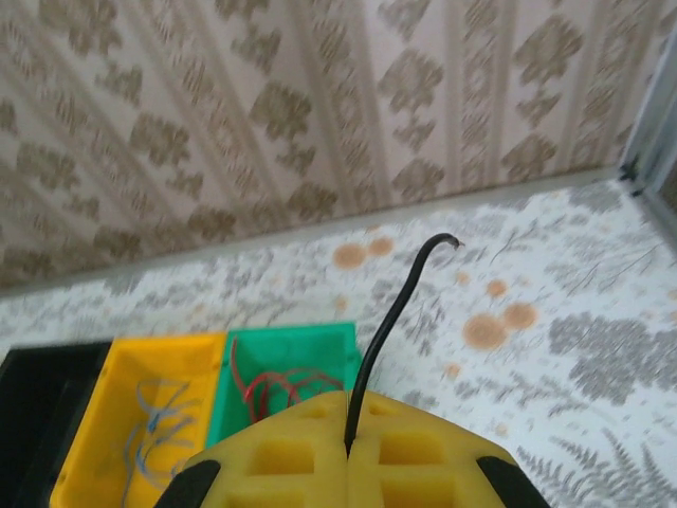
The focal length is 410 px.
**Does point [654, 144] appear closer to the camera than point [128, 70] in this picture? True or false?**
False.

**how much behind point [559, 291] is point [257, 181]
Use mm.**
Roughly 88 mm.

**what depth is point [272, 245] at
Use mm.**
Roughly 551 mm from the viewpoint.

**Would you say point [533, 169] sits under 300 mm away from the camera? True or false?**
False.

